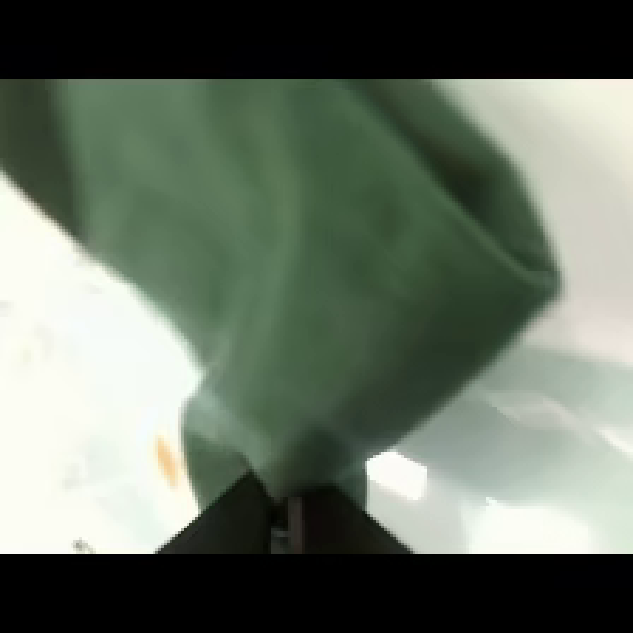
Which is farther from the spot the photo was taken from, the spot at pixel 235,510 or the spot at pixel 284,490?
[a] the spot at pixel 235,510
[b] the spot at pixel 284,490
b
What depth would a depth sensor at the camera report for the spot at pixel 196,527?
[a] 97 millimetres
[b] 143 millimetres
[c] 210 millimetres
[d] 309 millimetres
b
Find the depth of the spot at pixel 230,498.
[a] 159 millimetres
[b] 84 millimetres
a
What is the distance between the camera and the spot at pixel 207,518?
[a] 147 millimetres
[b] 86 millimetres
a
How far does the spot at pixel 250,529 lie from the point of view of this shot?
[a] 244 millimetres
[b] 142 millimetres
b
